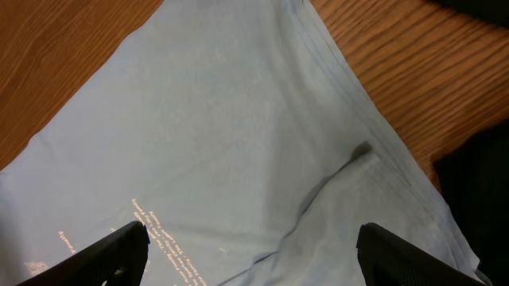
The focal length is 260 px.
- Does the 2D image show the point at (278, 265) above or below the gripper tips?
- Below.
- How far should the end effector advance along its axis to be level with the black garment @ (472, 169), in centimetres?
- 9.0 centimetres.
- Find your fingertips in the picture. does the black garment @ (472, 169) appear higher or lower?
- Higher.
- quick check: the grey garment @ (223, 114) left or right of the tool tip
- Left.
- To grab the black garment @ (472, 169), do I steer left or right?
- Right.
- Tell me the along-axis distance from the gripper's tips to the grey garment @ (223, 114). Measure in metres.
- 0.163 metres.
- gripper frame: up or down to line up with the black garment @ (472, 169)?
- Down.
